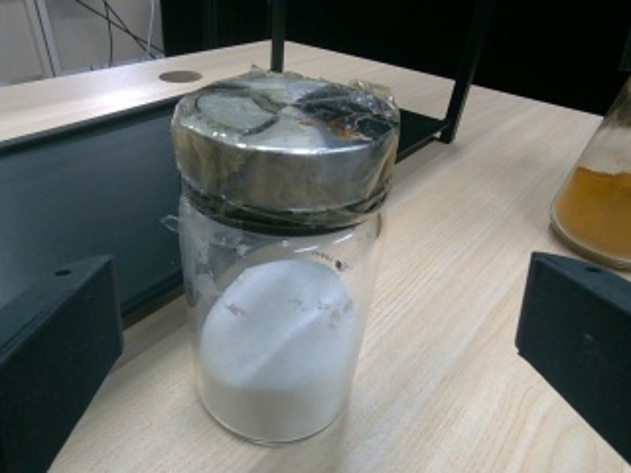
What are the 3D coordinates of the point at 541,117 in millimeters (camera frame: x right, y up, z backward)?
(207, 110, -408)

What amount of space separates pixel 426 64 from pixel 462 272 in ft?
2.48

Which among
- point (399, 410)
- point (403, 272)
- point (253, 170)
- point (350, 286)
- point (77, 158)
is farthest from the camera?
point (77, 158)

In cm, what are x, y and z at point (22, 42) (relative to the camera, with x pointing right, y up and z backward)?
(-96.3, 64.1, -132.2)

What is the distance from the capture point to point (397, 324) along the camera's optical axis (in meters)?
0.17

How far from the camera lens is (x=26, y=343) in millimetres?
56

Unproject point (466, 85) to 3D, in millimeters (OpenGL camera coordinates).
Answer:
(104, 105, -305)

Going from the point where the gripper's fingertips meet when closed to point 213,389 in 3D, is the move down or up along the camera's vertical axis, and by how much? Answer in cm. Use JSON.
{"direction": "down", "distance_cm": 3.7}

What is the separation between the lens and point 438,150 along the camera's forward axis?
1.054 ft

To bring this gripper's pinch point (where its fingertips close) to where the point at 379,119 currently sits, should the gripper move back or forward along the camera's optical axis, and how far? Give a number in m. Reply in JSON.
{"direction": "back", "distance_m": 0.022}

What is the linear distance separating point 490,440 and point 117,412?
117mm

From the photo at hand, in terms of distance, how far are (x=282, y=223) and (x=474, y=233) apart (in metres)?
0.17

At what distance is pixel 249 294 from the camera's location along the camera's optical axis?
0.304 ft

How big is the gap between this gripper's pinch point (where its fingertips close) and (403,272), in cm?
9.6

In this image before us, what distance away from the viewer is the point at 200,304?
10.4 centimetres

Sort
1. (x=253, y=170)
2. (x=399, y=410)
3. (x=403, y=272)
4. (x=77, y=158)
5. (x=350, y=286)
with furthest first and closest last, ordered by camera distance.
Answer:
(x=77, y=158) > (x=403, y=272) > (x=399, y=410) > (x=350, y=286) > (x=253, y=170)

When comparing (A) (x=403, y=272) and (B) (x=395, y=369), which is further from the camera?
(A) (x=403, y=272)

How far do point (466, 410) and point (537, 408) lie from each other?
25 millimetres

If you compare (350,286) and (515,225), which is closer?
(350,286)

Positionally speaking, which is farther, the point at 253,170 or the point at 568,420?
the point at 568,420

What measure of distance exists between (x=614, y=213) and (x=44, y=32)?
1.69 meters

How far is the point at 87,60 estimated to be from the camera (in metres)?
1.51

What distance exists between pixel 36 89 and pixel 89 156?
202mm

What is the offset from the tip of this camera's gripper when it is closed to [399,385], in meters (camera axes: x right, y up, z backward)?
(0.027, -0.045, -0.036)

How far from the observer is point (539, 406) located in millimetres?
148

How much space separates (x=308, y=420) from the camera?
4.85 inches

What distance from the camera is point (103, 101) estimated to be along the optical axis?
373 millimetres
